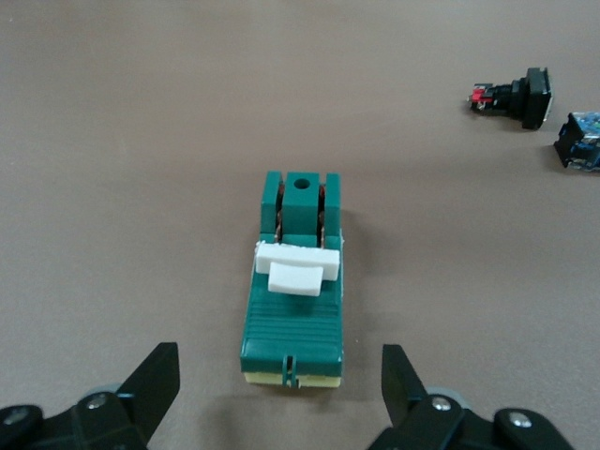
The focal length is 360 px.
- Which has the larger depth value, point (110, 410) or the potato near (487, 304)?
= not in frame
